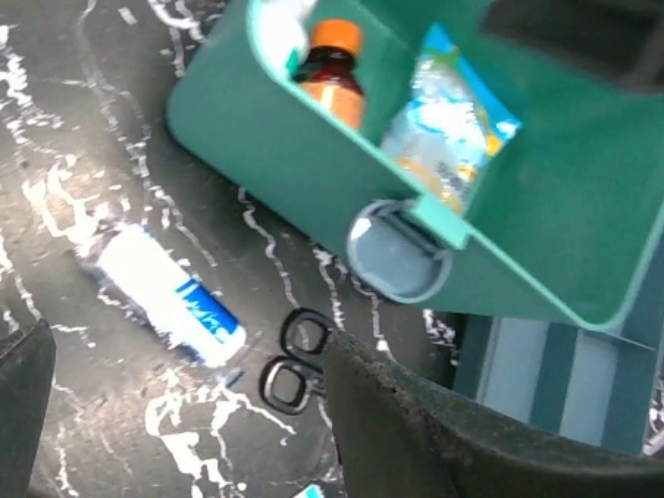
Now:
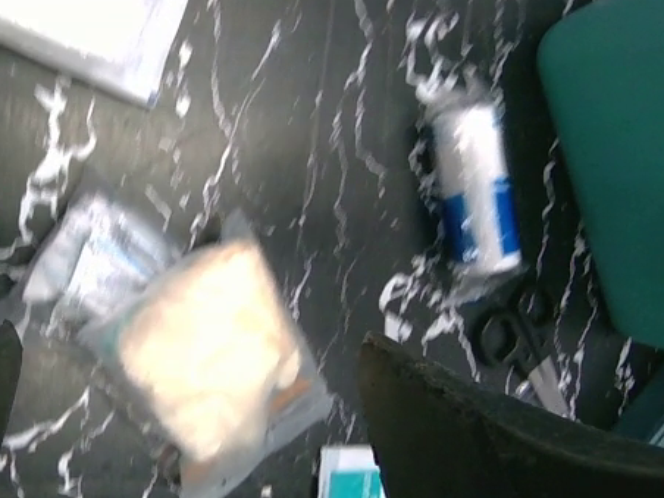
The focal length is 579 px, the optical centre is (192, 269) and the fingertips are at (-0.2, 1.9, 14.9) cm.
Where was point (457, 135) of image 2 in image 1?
[123, 262]
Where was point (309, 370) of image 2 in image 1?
out of view
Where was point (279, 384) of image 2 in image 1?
out of view
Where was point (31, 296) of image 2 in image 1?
out of view
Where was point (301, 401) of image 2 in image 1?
out of view
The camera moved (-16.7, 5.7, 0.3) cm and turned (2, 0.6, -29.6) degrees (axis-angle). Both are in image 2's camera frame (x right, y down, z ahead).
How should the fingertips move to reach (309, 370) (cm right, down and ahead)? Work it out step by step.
Match in image 1: out of view, so can't triangulate
Depth by eye ≈ 28.6 cm
Right of the camera = (x − centre x) × depth ÷ focal length = (309 − 192) × 28.6 ÷ 579 = 5.8 cm
Down from the camera = (y − centre y) × depth ÷ focal length = (370 − 269) × 28.6 ÷ 579 = 5.0 cm
Offset = (right, down, depth) − fingertips = (5.8, 5.0, 28.6) − (-0.2, 1.9, 14.9) = (6.0, 3.1, 13.7) cm
Between the fingers? no
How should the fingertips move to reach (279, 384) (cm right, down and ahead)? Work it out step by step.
Match in image 1: out of view, so can't triangulate
Depth by eye ≈ 27.3 cm
Right of the camera = (x − centre x) × depth ÷ focal length = (279 − 192) × 27.3 ÷ 579 = 4.1 cm
Down from the camera = (y − centre y) × depth ÷ focal length = (384 − 269) × 27.3 ÷ 579 = 5.4 cm
Offset = (right, down, depth) − fingertips = (4.1, 5.4, 27.3) − (-0.2, 1.9, 14.9) = (4.3, 3.5, 12.4) cm
Between the fingers? no
